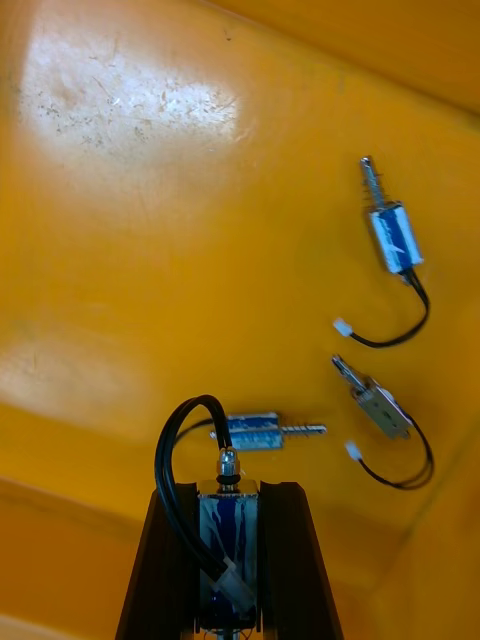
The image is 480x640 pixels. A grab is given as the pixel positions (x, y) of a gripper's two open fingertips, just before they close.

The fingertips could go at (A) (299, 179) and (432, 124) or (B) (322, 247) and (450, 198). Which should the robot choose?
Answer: B

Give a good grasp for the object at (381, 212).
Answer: [[353, 259], [430, 225]]

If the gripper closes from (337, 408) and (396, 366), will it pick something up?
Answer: Yes

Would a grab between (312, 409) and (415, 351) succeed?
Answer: Yes

